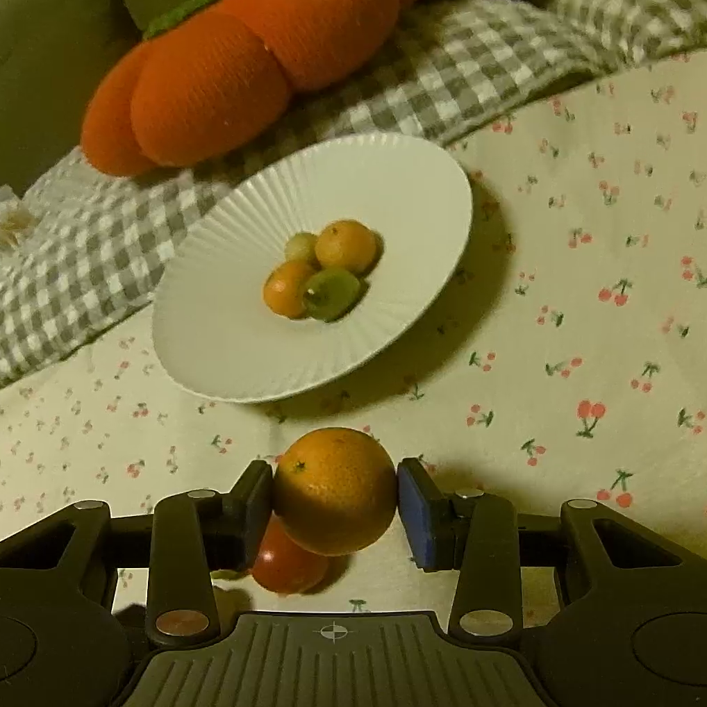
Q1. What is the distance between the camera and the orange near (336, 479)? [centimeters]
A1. 12.8 cm

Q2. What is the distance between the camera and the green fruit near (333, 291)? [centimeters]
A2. 27.8 cm

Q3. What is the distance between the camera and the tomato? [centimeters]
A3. 19.8 cm

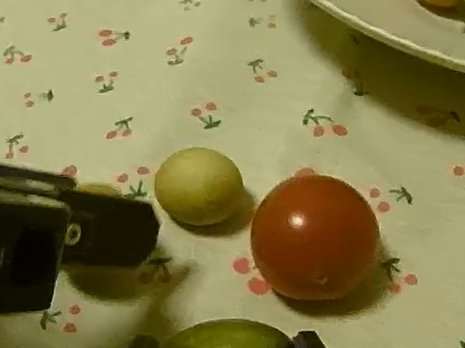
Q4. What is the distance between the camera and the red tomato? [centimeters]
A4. 16.3 cm

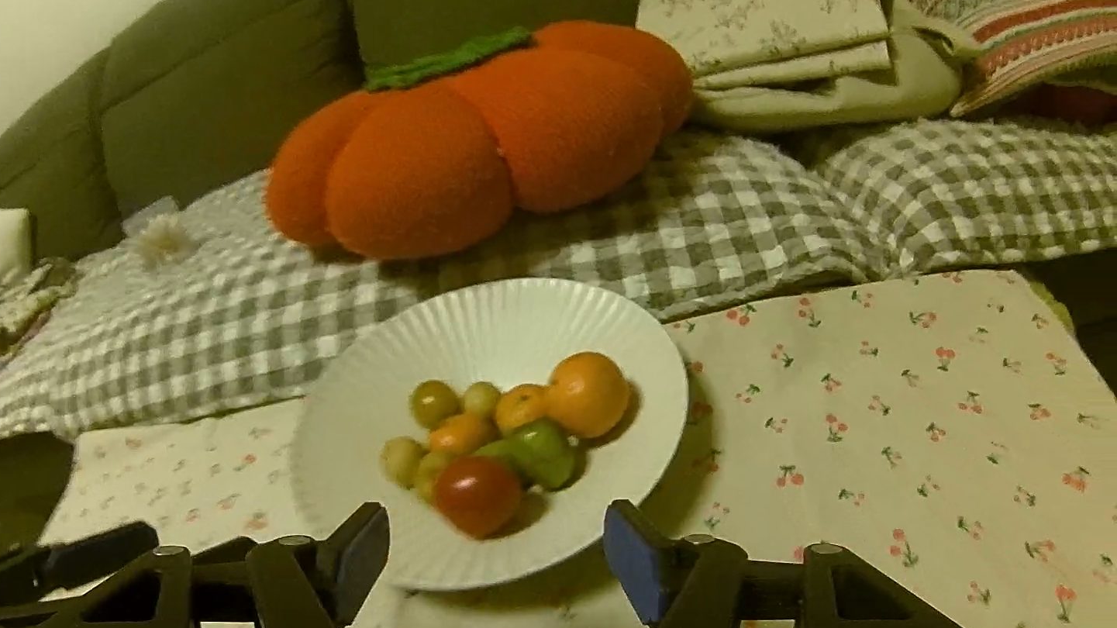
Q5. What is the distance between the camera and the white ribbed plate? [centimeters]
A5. 35.0 cm

